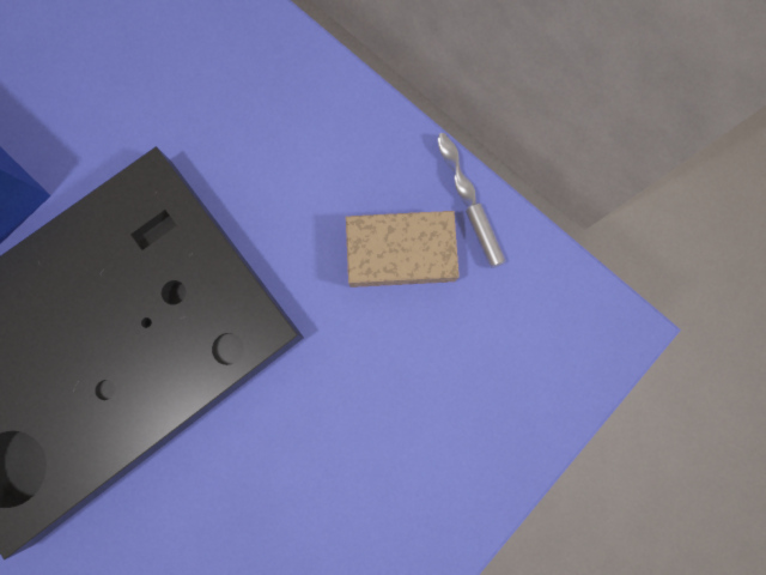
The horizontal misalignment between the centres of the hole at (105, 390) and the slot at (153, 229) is 3 inches.
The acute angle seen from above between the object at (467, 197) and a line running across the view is 68°.
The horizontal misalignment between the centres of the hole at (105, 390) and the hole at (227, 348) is 2 inches.
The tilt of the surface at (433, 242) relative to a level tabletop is 0°.
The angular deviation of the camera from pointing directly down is 9°.
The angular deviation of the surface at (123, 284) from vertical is 90°.
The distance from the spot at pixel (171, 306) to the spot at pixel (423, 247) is 5 inches.
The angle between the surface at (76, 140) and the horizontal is 0°.
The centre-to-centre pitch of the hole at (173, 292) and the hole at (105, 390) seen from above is 2 inches.
